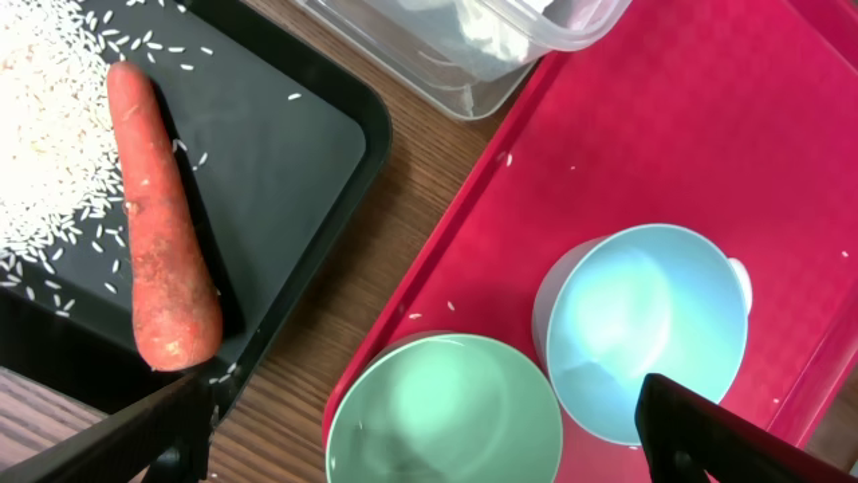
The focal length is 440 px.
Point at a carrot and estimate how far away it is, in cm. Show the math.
Position in the image: (177, 315)
Edges: (152, 87), (182, 368)
Apparent size = √((182 - 152)² + (368 - 87)²) = 283 px
Physical size ≈ 13.8 cm
Distance from the camera = focal length · physical size / apparent size = 440 · 13.8 / 283 = 21.5 cm
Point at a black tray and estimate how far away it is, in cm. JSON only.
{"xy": [299, 149], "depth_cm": 23.5}
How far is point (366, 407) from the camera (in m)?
0.250
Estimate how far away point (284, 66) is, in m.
0.224
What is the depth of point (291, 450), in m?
0.250
